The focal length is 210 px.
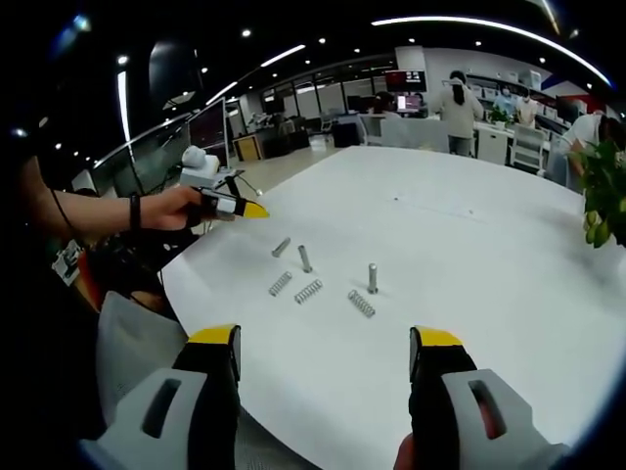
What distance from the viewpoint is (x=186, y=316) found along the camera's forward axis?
0.344 metres

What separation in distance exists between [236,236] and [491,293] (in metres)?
0.620

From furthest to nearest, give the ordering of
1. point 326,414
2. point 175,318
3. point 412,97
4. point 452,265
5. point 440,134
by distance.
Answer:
point 412,97
point 440,134
point 175,318
point 452,265
point 326,414

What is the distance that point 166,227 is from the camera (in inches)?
11.64

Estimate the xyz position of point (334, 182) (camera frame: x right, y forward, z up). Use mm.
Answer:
(47, 737, 208)

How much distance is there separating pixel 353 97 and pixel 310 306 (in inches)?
226.95

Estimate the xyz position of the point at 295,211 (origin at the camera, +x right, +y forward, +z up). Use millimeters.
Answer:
(-75, 603, 81)

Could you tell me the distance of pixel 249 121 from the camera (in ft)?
15.548

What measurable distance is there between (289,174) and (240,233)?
317.1 cm

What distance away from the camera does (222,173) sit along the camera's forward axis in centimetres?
58.6

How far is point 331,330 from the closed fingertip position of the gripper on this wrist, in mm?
176

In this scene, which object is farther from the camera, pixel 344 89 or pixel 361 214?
pixel 344 89

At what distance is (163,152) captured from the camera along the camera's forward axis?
14.003ft

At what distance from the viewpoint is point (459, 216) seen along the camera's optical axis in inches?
17.24

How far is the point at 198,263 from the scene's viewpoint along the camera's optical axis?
48.7cm

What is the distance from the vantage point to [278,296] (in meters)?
0.358

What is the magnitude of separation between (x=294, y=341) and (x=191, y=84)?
6.165 m

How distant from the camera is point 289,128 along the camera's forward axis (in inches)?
186.34

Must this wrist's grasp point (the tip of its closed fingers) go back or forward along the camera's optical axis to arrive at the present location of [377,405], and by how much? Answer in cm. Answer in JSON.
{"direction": "forward", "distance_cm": 5.6}

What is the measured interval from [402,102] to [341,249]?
3330 mm

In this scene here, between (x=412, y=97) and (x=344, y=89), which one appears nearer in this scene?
(x=412, y=97)

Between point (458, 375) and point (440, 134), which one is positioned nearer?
point (458, 375)

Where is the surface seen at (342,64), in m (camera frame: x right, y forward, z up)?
(0.614, 4.315, 4.995)

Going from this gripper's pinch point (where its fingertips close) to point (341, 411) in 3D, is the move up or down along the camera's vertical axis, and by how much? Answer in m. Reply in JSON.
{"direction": "down", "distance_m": 0.145}

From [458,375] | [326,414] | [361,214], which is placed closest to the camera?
[458,375]

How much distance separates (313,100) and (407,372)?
6516mm

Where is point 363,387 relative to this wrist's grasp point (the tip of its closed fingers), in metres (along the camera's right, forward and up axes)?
(0.048, 0.081, -0.122)
